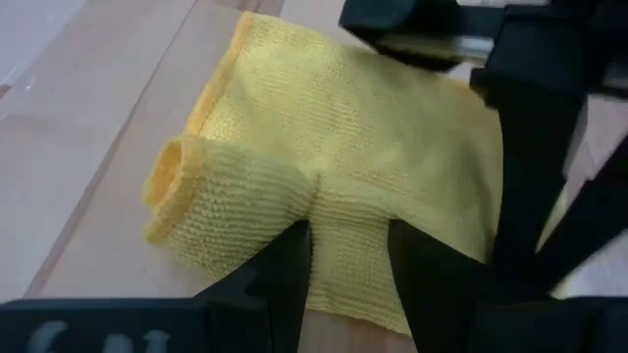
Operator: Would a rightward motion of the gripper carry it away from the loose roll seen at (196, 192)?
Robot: Yes.
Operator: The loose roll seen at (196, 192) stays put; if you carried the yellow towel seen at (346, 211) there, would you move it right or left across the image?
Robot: Left.
